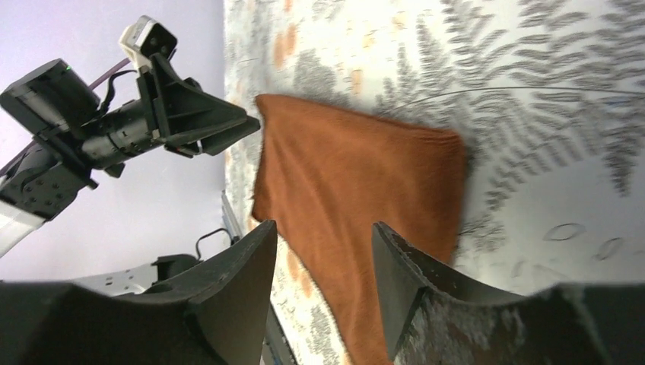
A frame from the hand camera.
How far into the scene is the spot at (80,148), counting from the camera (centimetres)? Approximately 36.5 centimeters
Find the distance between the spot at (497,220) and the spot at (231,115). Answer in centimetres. Approximately 27.9 centimeters
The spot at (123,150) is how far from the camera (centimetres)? Approximately 36.9 centimeters
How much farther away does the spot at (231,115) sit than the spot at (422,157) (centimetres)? Approximately 18.0 centimeters
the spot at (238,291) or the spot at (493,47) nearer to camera The spot at (238,291)
